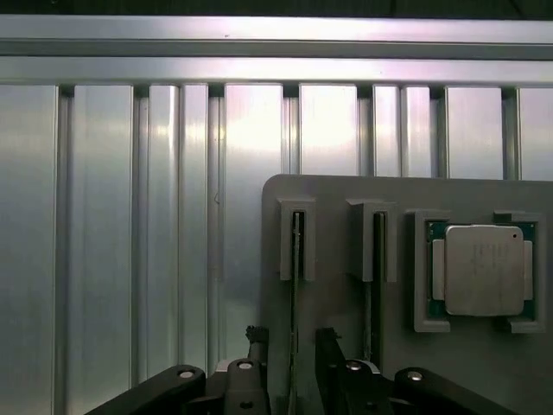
<question>For a two-finger grasp, how wide is the square silver processor chip? Use cm. Format: JSON</question>
<answer>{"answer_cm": 3.8}</answer>
<question>i need the depth for the square silver processor chip
Use cm. Format: JSON</question>
<answer>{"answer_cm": 16.0}</answer>
